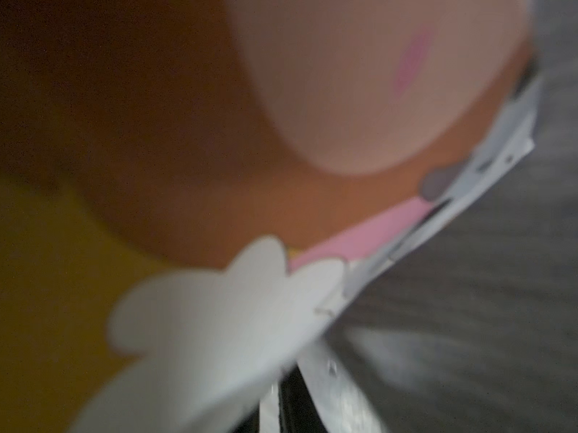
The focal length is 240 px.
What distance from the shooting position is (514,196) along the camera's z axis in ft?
0.23

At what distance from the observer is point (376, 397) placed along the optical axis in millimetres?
89

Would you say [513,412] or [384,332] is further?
[384,332]

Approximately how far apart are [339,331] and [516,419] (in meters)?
0.05

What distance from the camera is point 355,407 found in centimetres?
9.2

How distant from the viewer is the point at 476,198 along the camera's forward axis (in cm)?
7.7

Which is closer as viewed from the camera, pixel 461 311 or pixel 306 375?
pixel 461 311

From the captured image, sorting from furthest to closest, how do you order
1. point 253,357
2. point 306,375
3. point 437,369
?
point 306,375
point 437,369
point 253,357

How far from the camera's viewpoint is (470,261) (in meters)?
0.08

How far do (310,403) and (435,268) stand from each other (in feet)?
0.18

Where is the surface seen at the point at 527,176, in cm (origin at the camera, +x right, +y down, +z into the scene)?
(6.3, -1.0, 7.0)

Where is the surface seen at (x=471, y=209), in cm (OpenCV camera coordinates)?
(5.4, -0.2, 7.7)

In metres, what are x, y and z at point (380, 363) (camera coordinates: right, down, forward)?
(0.032, 0.049, 0.090)

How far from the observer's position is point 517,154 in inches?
2.78

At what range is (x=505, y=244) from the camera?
0.07 m

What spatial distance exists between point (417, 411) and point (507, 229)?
6.0 cm

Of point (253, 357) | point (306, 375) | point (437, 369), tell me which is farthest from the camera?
point (306, 375)

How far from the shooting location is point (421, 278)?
0.277ft

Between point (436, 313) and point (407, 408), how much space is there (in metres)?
0.03

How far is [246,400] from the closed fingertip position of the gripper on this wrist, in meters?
0.03

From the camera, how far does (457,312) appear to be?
7.8 cm

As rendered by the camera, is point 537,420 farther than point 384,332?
No

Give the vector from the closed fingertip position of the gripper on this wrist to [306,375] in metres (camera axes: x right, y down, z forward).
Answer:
(0.016, 0.014, 0.013)

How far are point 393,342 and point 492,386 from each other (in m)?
0.03
